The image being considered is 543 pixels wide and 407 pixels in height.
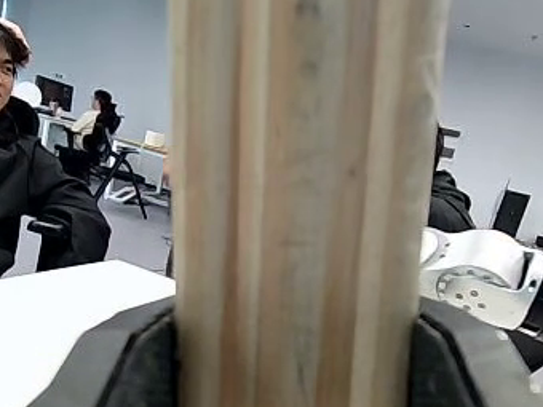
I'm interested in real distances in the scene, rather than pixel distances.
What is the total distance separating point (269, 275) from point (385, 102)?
0.033 m

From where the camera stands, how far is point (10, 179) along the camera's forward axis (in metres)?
1.179

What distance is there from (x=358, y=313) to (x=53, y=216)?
1271 mm

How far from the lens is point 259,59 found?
79 mm

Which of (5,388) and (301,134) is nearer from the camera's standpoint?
(301,134)

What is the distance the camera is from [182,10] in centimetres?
8.1

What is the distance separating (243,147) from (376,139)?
0.070 feet

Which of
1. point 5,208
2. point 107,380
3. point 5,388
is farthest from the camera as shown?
point 5,208

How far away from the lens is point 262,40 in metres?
0.078

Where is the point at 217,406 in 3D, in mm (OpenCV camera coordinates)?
(-10, 36, 83)

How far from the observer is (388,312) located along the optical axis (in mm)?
78

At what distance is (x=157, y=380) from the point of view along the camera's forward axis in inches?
2.99

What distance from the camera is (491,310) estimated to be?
0.345 metres

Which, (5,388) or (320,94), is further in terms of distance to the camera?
(5,388)

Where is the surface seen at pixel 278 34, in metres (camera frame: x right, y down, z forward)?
(0.001, -0.026, 0.078)

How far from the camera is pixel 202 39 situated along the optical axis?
0.265 ft

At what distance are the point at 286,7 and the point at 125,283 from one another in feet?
2.165

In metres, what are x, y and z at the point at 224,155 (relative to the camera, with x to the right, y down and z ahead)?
(-0.008, -0.008, 0.081)

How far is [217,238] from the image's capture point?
0.081 meters

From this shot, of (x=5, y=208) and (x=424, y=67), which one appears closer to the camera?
(x=424, y=67)

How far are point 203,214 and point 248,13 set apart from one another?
0.105 ft

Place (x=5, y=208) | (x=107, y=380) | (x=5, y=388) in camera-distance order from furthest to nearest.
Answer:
1. (x=5, y=208)
2. (x=5, y=388)
3. (x=107, y=380)
